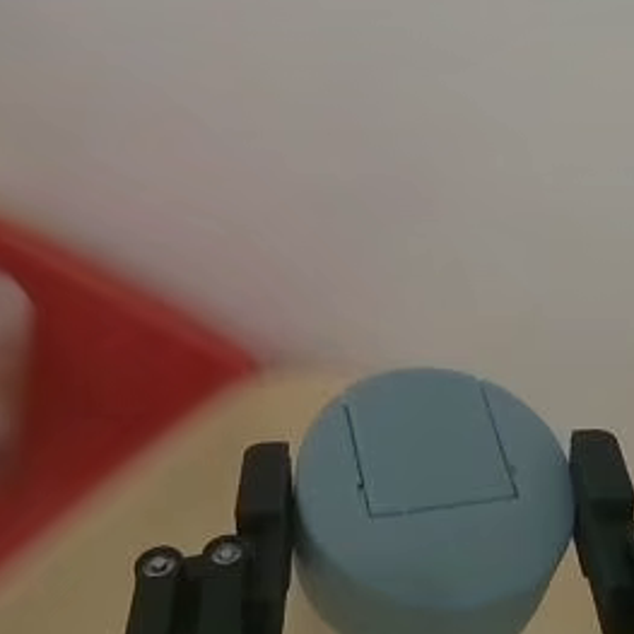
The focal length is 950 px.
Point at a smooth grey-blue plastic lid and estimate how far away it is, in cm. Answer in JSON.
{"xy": [430, 488], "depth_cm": 15.8}
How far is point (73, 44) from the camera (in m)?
0.39
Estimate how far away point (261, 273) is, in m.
0.39
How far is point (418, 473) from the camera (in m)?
0.16
